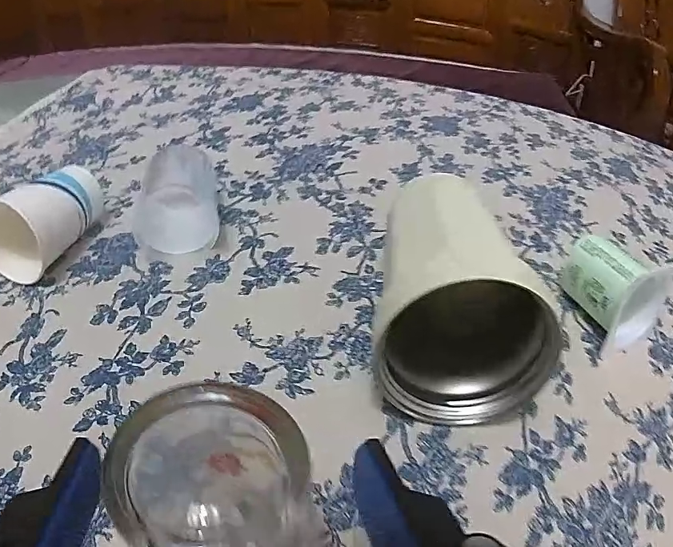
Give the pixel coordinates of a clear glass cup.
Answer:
(218, 507)

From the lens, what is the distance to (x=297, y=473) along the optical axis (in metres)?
0.113

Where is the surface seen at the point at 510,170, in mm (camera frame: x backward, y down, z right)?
(-469, -104, 177)

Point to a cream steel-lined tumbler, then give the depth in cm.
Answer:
(457, 307), 25.3 cm

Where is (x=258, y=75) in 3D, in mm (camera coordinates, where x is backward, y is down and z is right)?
(-650, -280, -97)

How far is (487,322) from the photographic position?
0.254 m

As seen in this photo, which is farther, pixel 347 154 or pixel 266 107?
pixel 266 107

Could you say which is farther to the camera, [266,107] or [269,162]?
[266,107]

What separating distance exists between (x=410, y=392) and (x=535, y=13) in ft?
4.034

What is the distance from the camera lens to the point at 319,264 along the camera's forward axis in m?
0.334

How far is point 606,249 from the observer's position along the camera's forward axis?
294 mm

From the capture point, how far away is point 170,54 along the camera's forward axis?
1163 millimetres

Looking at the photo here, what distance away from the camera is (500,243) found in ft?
0.741

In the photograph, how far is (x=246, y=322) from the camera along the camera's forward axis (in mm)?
288

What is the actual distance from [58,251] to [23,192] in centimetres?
4.9

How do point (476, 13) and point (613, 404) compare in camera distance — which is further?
point (476, 13)

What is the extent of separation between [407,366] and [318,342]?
0.060m

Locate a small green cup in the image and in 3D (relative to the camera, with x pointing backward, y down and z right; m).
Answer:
[617,286], at (-0.272, 0.003, 0.177)

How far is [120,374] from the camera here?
248 mm

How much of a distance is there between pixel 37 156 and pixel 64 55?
1.122m
